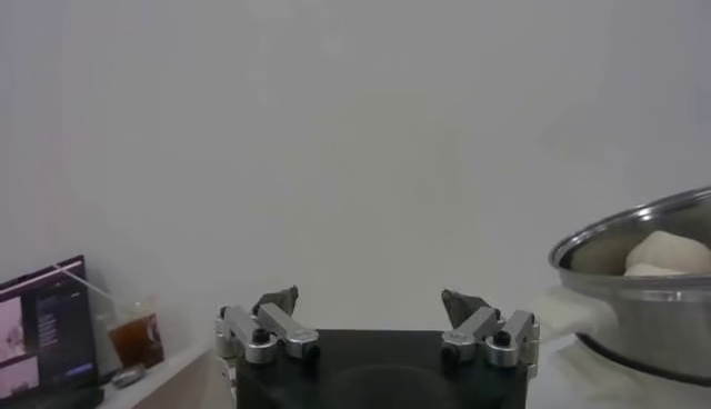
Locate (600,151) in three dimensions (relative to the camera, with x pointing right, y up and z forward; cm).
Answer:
(43.0, 9.6, 64.1)

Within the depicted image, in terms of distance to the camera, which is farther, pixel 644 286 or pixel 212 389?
pixel 212 389

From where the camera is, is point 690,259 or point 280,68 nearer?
point 690,259

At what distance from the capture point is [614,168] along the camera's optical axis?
63.8 cm

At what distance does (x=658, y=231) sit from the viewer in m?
0.406

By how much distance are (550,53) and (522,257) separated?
367 mm

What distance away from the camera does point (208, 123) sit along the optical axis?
719 millimetres

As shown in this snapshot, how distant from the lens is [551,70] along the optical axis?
648 millimetres

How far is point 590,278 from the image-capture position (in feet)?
0.967

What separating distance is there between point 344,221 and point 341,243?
4.3cm

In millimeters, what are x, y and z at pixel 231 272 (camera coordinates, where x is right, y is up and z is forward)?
(-250, -132, 725)

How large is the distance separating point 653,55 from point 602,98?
10.9cm

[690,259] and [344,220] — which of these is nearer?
[690,259]

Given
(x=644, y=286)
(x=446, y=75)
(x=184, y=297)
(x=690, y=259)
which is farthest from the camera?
(x=184, y=297)

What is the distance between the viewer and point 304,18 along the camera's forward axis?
691mm

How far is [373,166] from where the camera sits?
0.688m

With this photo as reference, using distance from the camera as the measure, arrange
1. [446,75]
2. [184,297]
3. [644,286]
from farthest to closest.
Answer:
[184,297]
[446,75]
[644,286]

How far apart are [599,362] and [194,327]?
695 mm

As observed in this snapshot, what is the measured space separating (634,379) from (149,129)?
32.69 inches

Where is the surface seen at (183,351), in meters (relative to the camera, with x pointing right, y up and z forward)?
(-0.345, -0.289, 0.721)

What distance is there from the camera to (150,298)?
0.693 metres

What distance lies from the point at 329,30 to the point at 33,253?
0.773 metres

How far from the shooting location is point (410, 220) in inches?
26.92
